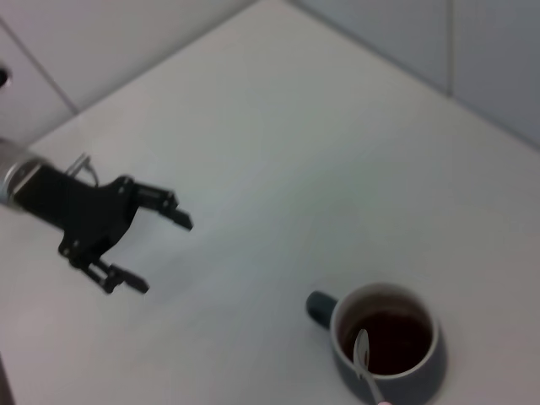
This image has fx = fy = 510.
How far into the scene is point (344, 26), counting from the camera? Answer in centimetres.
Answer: 73.1 cm
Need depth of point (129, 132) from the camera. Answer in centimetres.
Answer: 75.2 cm
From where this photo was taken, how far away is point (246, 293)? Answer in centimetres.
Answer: 54.4 cm
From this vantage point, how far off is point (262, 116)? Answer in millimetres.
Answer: 698 mm
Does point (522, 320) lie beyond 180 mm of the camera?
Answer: Yes
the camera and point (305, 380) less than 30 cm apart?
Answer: No
